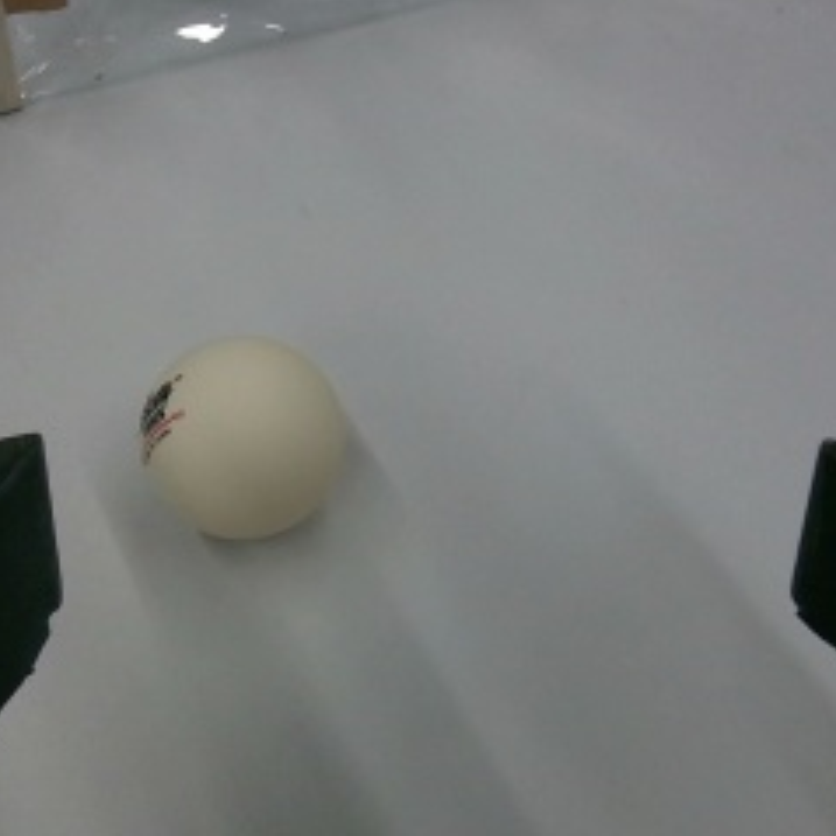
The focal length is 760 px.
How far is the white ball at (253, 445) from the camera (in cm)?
14.3
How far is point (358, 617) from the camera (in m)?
0.152
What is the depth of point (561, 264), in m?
0.208
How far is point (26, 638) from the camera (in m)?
0.078
